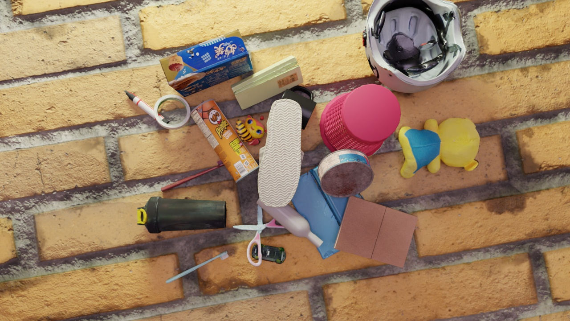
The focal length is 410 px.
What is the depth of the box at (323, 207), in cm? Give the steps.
Edges: (299, 178), (338, 251)
True span ~ 21.5 cm
Apparent span = sqrt((338 - 299)**2 + (251 - 178)**2) = 83 px
Distance = focal length * true span / apparent span = 410 * 21.5 / 83 = 106.2 cm
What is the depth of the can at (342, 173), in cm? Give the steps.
Edges: (317, 174), (373, 174)
True span ~ 13.7 cm
Apparent span = 373 - 317 = 56 px
Distance = focal length * true span / apparent span = 410 * 13.7 / 56 = 100.3 cm
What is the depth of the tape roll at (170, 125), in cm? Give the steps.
Edges: (153, 111), (190, 111)
True span ~ 9.8 cm
Apparent span = 190 - 153 = 37 px
Distance = focal length * true span / apparent span = 410 * 9.8 / 37 = 108.6 cm
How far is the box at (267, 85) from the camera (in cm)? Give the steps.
Edges: (236, 99), (300, 68)
True span ~ 18.8 cm
Apparent span = sqrt((300 - 236)**2 + (99 - 68)**2) = 71 px
Distance = focal length * true span / apparent span = 410 * 18.8 / 71 = 108.6 cm
